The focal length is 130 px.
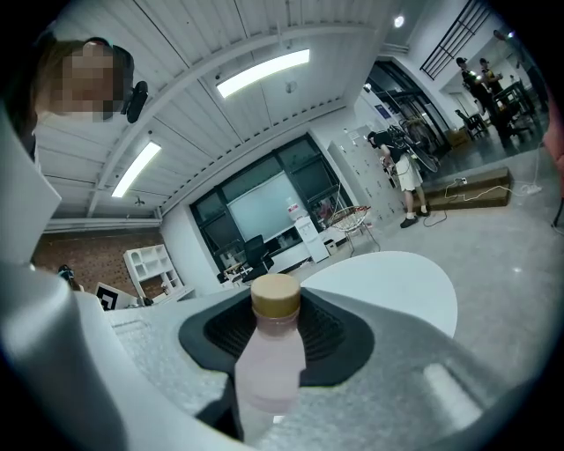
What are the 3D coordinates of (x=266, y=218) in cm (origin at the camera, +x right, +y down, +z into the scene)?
(-28.9, -8.5, 305.0)

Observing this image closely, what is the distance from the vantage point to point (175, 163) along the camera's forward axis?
2037 mm

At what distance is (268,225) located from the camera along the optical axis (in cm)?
304.8

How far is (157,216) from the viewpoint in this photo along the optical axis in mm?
2785

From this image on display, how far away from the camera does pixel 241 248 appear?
3.129 meters

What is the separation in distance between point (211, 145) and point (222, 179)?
938 millimetres

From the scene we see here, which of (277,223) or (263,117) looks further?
(277,223)

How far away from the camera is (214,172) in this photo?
2702mm

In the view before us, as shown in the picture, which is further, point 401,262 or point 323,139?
point 323,139

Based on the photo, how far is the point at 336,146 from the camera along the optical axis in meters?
2.106

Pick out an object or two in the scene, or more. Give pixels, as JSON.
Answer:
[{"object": "pale pink bottle", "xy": [270, 370]}, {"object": "tan cap", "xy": [276, 296]}]

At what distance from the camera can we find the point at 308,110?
2468 millimetres

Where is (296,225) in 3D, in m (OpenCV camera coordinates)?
(0.307, 0.059, 2.333)

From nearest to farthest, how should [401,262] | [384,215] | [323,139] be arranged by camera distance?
[401,262] < [384,215] < [323,139]

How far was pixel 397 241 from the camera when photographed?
1.418 m

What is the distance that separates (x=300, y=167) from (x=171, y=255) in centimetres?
397.4

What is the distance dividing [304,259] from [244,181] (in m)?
2.261

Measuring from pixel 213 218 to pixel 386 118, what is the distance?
5076 mm
